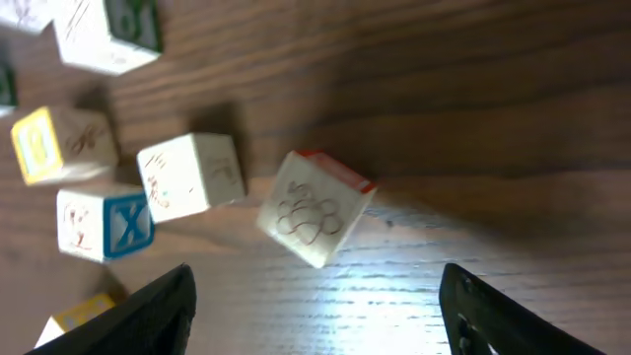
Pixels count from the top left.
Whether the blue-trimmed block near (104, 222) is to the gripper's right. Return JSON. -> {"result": false}
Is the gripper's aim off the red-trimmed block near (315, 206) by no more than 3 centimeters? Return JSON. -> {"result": true}
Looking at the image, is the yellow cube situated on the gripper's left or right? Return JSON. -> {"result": "left"}
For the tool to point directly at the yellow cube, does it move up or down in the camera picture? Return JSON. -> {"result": "up"}
